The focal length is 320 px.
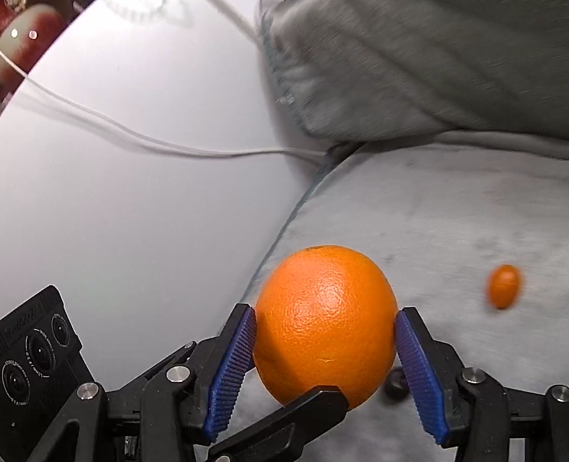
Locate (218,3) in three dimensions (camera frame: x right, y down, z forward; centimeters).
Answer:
(-9.2, -28.4, 32.0)

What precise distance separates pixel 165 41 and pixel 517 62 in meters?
0.36

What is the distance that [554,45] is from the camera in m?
0.12

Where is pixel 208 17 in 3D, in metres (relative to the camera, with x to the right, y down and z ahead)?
(-0.102, -0.264, 0.325)

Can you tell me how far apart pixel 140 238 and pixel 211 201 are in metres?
0.10

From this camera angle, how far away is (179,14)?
30.8cm

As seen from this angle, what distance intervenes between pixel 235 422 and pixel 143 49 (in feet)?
1.38

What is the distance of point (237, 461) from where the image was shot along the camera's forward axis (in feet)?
0.28

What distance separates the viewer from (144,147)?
1.084 feet

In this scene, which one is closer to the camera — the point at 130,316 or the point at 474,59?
the point at 474,59

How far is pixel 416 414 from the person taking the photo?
0.569ft

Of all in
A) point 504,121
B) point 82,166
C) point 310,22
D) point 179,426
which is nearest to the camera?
point 179,426

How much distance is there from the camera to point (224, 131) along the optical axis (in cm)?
37.1

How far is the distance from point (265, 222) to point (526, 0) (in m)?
0.38

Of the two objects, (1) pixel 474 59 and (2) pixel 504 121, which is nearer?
(1) pixel 474 59

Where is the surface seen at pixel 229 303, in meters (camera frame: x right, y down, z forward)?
(-0.073, 0.094, 0.408)

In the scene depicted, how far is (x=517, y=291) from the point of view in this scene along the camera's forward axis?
0.16 meters

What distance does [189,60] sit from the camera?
330 millimetres

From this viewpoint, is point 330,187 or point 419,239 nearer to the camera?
point 419,239

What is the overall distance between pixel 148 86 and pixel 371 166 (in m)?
0.28

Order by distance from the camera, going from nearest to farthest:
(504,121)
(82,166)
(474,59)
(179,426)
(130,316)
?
(179,426)
(474,59)
(504,121)
(82,166)
(130,316)

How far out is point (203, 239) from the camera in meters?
0.38

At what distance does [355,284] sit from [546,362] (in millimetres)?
139
